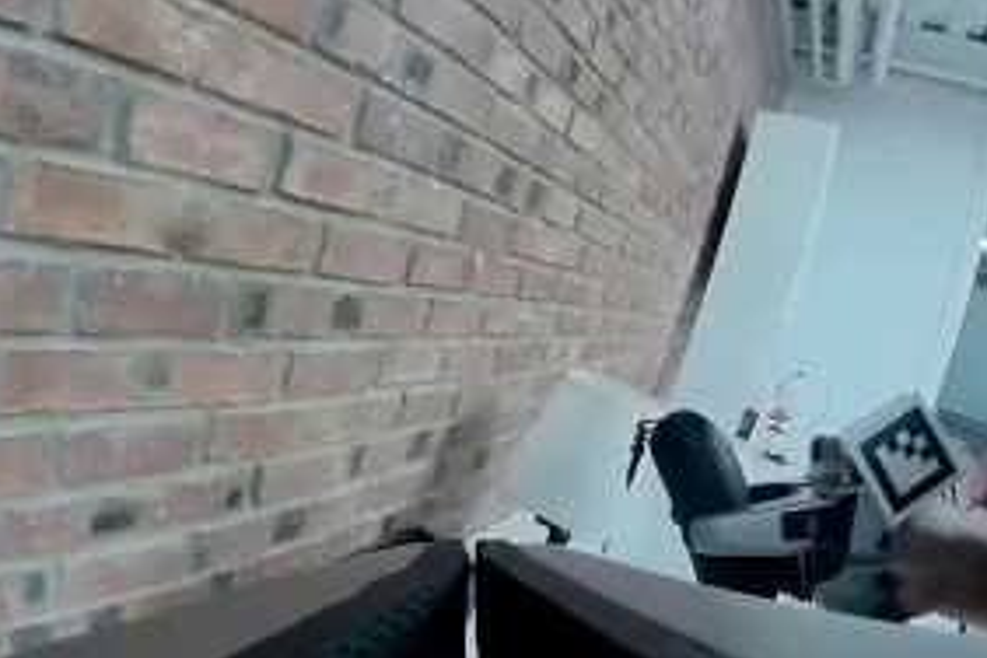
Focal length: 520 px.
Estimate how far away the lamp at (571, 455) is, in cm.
68.2
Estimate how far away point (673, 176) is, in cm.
121.8
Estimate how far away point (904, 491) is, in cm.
25.9
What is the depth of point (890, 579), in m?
0.265
